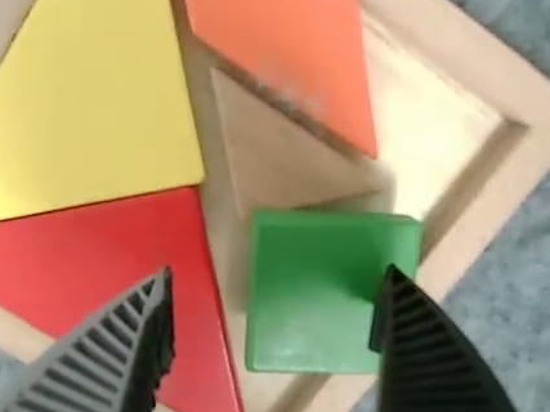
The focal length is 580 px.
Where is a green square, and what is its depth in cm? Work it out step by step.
Position in the image: (322, 295)
Endpoints: (331, 374), (336, 213)
Apparent span = sqrt((336 - 331)^2 + (374 - 213)^2) = 161 px
True span ≈ 3.4 cm
Distance from the camera = focal length * true span / apparent span = 580 * 3.4 / 161 = 12.2 cm
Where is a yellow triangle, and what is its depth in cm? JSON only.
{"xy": [77, 108], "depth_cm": 11.6}
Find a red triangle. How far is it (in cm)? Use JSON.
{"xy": [97, 263], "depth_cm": 12.7}
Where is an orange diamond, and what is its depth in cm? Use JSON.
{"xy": [271, 13], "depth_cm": 11.0}
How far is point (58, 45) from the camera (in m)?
0.11
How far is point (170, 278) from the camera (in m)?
0.12
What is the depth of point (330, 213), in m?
0.12
